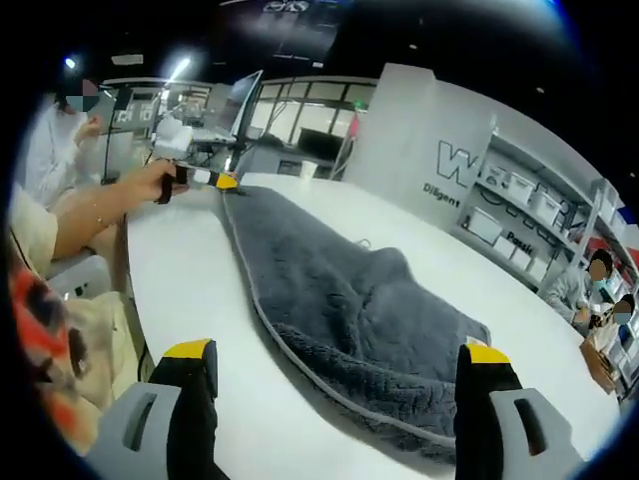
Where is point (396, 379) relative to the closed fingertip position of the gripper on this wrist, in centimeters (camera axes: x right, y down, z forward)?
(4.7, 6.1, 2.9)

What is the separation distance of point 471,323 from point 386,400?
9.97 inches

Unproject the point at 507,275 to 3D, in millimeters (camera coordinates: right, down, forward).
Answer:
(903, 135, 797)

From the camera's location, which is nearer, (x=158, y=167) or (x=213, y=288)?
(x=213, y=288)

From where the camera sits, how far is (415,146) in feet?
7.76

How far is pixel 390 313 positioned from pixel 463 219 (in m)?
2.32

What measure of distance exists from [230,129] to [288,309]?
60.8 centimetres

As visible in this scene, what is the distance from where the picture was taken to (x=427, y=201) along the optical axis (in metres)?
2.48

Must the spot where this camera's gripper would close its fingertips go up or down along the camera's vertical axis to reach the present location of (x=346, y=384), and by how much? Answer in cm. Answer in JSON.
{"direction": "down", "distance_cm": 5.9}

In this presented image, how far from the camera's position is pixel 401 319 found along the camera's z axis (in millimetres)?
264

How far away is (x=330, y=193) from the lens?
827 mm

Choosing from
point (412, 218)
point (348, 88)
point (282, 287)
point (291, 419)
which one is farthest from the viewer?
point (348, 88)

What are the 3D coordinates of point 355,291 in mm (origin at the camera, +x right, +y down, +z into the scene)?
(35, 59, 291)

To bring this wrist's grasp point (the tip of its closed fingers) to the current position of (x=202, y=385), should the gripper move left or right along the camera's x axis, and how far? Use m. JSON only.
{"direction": "left", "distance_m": 0.062}

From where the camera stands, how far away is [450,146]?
6.983 ft

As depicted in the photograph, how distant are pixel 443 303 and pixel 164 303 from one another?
1.356 feet

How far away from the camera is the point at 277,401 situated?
0.13 m

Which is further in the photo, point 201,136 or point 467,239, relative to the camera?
point 467,239

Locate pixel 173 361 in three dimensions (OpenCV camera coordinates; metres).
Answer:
(-0.071, 0.051, 0.065)

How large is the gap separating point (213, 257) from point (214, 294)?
0.07 meters

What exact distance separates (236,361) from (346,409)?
0.336ft

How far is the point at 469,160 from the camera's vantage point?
203.4 cm

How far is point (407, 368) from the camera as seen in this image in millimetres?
190

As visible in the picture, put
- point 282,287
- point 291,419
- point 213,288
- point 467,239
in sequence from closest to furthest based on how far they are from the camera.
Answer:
point 291,419 < point 213,288 < point 282,287 < point 467,239

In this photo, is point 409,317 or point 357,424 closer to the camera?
point 357,424

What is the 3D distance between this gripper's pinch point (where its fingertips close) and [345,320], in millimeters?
90

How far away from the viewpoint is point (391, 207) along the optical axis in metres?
1.03
